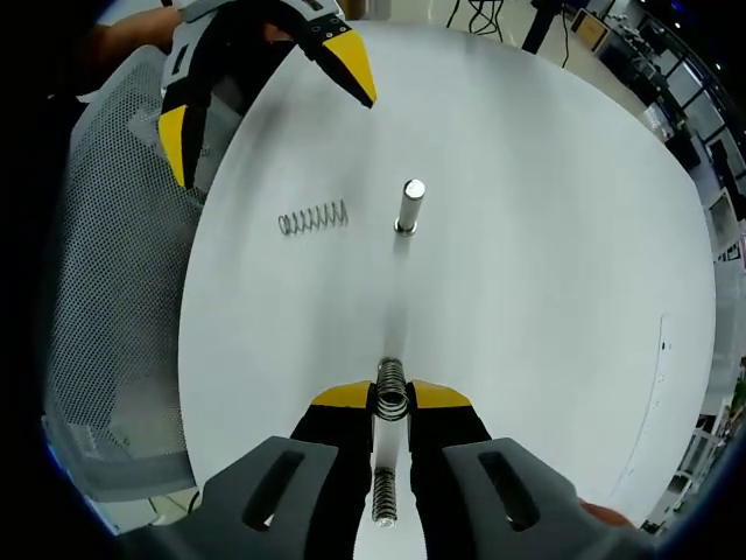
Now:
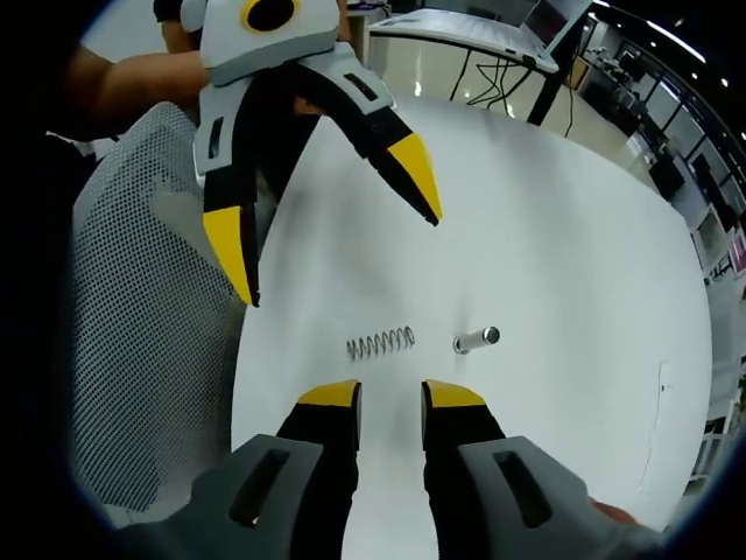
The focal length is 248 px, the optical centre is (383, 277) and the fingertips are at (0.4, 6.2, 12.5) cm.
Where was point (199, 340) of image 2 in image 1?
[162, 244]
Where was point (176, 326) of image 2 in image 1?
[146, 232]
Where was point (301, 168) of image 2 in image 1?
[274, 87]
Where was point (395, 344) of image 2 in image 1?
[329, 219]
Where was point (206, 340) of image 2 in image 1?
[168, 243]
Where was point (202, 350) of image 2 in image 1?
[163, 253]
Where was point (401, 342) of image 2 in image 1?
[334, 217]
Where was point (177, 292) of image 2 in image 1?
[149, 202]
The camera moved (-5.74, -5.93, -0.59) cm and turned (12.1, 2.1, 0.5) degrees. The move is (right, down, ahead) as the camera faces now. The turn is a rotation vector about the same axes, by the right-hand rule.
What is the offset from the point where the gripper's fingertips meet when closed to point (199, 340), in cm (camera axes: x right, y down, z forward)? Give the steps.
In image 1: (162, 244)
Lens distortion: too large to triangulate
Estimated depth ≈ 16.9 cm
Right of the camera ≈ -16.2 cm
Down from the camera ≈ 5.6 cm
From the fingertips = (right, down, depth) - fingertips = (-16.2, 5.6, 16.9) - (0.4, 6.2, 12.5) = (-16.6, -0.6, 4.4) cm
Between the fingers? no
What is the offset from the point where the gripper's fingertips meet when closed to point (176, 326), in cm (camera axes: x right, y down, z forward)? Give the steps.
In image 1: (146, 232)
Lens distortion: too large to triangulate
Estimated depth ≈ 14.8 cm
Right of the camera ≈ -17.1 cm
Down from the camera ≈ 4.1 cm
From the fingertips = (right, down, depth) - fingertips = (-17.1, 4.1, 14.8) - (0.4, 6.2, 12.5) = (-17.5, -2.1, 2.3) cm
Between the fingers? no
